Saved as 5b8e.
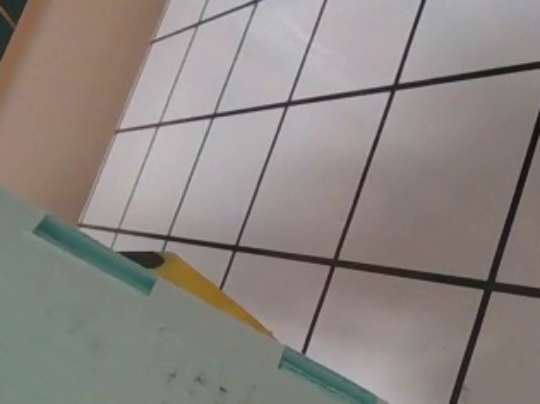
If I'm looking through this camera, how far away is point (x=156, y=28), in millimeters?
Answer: approx. 726 mm
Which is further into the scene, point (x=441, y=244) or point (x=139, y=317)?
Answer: point (x=441, y=244)
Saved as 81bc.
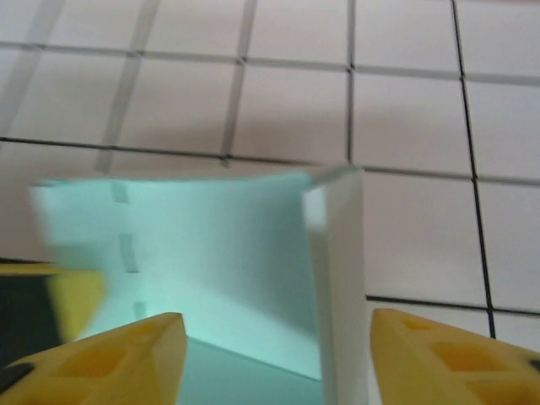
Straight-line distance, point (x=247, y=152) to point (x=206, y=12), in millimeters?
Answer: approx. 162 mm
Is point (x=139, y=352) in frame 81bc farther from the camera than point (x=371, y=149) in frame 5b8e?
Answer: no
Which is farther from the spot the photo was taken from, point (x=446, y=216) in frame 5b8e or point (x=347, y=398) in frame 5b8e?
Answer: point (x=446, y=216) in frame 5b8e
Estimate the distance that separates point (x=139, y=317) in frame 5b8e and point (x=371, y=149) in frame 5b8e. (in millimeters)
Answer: approx. 267 mm
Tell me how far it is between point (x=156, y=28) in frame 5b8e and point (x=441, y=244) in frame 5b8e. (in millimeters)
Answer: approx. 512 mm
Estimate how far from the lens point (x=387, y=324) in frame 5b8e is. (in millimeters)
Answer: approx. 298 mm
